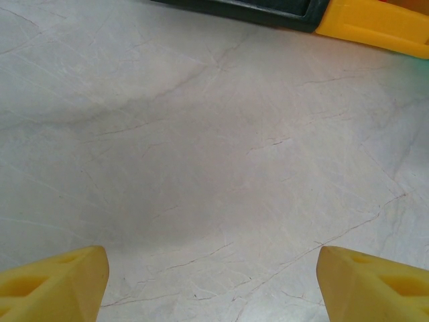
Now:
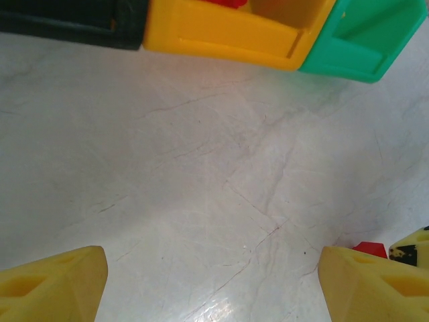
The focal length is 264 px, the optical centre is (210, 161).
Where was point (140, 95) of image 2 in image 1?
[300, 70]
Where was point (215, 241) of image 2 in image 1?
[351, 189]
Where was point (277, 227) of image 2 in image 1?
[404, 194]
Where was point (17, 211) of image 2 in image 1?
[227, 132]
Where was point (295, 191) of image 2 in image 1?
[422, 168]
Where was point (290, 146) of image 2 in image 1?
[418, 128]
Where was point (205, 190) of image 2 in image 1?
[344, 147]
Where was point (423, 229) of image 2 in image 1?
out of view
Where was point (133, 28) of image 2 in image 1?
[316, 15]
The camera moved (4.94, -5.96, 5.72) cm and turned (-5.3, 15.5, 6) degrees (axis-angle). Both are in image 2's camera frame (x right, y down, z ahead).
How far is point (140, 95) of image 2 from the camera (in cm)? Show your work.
In image 1: (300, 70)
Lens distortion: small
Corrected for the turn = (300, 70) rotated by (5.3, -15.5, -6) degrees = (216, 42)
Parallax in x = 216 - 140 = 76 px
Pixels from centre = 216 - 210 = 6 px
Depth = (focal length * move right - pixels from centre * move ahead) / parallax = (264 * 4.94 - 6 * 5.72) / 76 = (1304.16 - 34.32) / 76 = 1269.84 / 76 = 16.7 cm
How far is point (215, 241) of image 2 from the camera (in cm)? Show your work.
In image 1: (351, 189)
Lens distortion: small
Corrected for the turn = (351, 189) rotated by (5.3, -15.5, -6) degrees = (270, 153)
Parallax in y = 153 - 241 = -88 px
Pixels from centre = 153 - 161 = -8 px
Depth = (focal length * move down - pixels from centre * move ahead) / parallax = (264 * (-5.96) - (-8) * 5.72) / (-88) = (-1573.44 - (-45.76)) / (-88) = -1527.68 / (-88) = 17.4 cm
